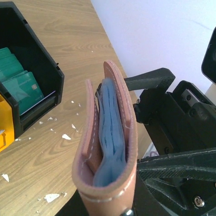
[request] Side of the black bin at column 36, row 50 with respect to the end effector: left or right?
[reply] left
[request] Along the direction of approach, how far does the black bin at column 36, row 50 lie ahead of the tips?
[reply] approx. 0.244 metres
